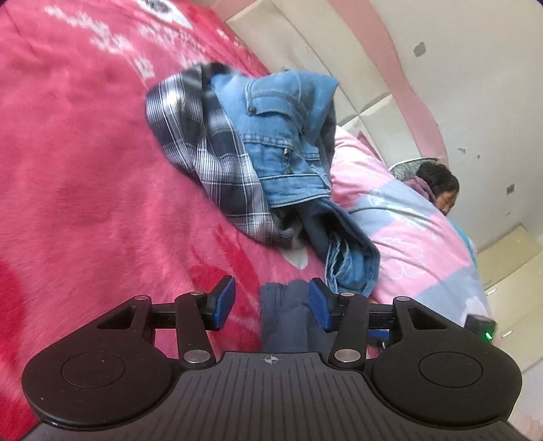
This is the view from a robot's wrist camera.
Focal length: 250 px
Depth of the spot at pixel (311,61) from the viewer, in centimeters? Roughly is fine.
81 cm.
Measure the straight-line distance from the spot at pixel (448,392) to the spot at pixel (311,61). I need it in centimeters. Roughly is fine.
102 cm.
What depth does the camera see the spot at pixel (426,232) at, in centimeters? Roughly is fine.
49 cm.
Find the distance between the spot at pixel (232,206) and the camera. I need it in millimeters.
248 mm.
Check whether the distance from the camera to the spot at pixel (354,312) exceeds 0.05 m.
Yes.
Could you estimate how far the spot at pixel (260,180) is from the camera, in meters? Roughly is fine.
0.27 m.
